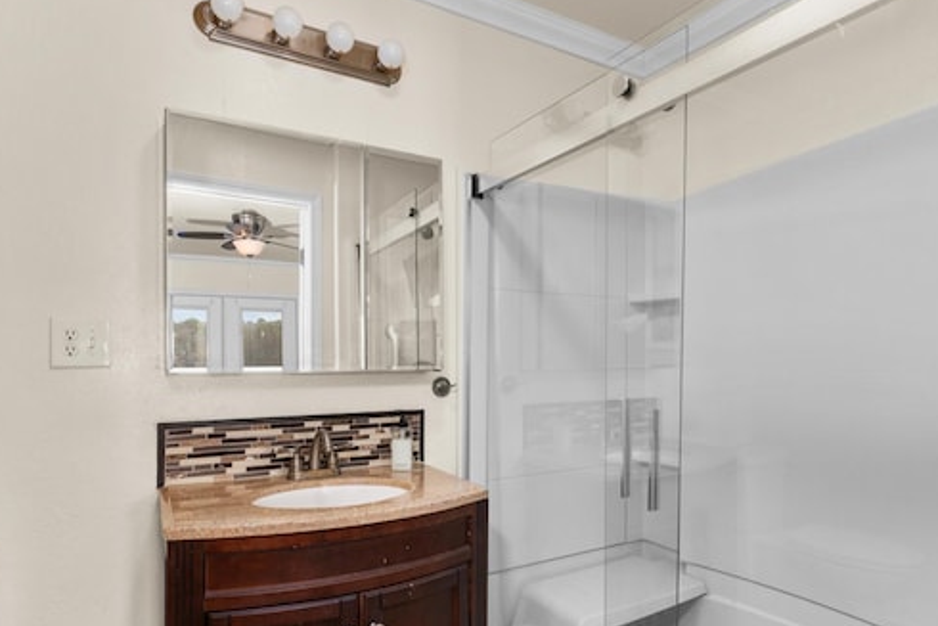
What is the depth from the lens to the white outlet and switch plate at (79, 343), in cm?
135.4
